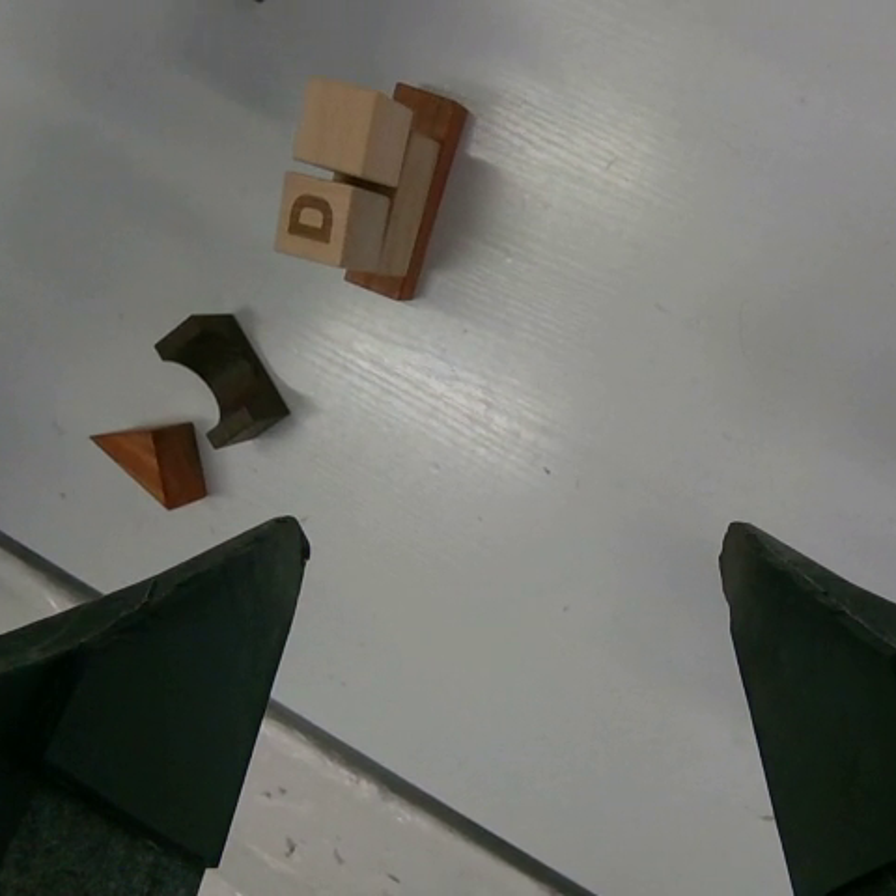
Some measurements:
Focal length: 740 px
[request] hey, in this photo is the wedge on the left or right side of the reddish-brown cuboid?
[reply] left
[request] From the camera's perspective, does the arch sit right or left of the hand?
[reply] left
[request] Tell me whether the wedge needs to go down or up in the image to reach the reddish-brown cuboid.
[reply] up
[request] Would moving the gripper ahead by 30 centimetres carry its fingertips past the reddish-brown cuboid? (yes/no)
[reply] Yes.
